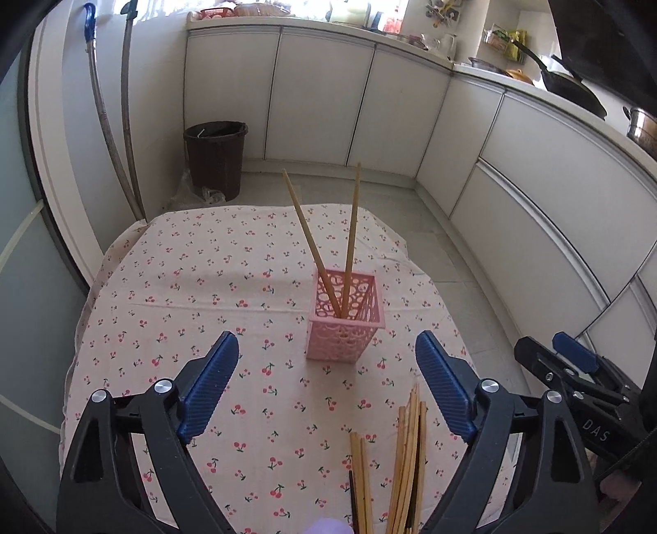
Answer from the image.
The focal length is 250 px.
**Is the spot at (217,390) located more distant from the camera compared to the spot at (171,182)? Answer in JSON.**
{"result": false}

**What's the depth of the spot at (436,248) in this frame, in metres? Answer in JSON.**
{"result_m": 1.008}

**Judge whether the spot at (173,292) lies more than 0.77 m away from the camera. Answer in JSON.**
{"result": false}

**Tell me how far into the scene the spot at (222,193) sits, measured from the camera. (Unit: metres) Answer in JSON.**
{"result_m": 0.911}

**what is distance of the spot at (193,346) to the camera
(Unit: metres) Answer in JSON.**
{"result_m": 0.289}

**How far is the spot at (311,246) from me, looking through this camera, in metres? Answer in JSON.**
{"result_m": 0.267}

